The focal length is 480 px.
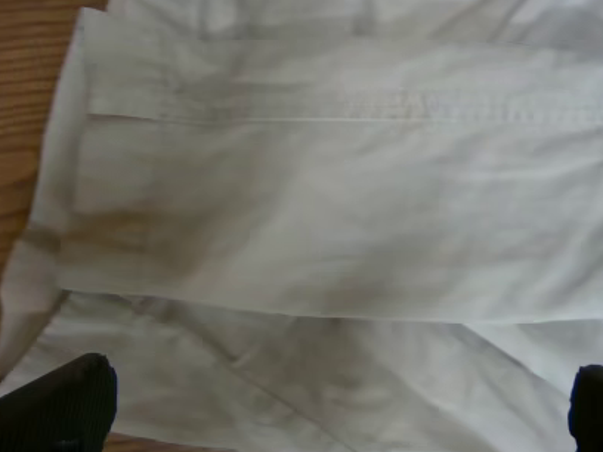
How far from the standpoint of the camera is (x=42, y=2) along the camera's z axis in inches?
8.12

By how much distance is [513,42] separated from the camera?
0.21m

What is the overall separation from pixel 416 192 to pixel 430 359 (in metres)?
0.09

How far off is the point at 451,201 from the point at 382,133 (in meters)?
0.05

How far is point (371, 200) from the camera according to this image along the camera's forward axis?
0.23 metres

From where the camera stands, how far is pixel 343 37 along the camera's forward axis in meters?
0.21

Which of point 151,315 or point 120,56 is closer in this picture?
point 120,56

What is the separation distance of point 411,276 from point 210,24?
0.15 m

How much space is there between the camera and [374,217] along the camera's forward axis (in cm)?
22.8

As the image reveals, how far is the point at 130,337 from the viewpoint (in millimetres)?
235

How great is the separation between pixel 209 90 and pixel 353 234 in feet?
0.30

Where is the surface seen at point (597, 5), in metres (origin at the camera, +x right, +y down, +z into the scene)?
(0.142, -0.106, 0.213)

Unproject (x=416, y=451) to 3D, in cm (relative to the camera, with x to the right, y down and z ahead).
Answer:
(5.9, 11.5, 24.2)

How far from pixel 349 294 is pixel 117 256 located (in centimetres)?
10.9

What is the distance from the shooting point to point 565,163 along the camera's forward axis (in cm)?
22.8

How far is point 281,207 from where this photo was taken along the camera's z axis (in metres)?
0.22

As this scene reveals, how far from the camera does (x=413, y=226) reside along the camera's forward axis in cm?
23.0

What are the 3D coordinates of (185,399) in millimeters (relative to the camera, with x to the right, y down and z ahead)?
(-55, 84, 240)

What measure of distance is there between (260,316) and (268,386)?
0.116 ft

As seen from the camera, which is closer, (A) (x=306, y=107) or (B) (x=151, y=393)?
(A) (x=306, y=107)
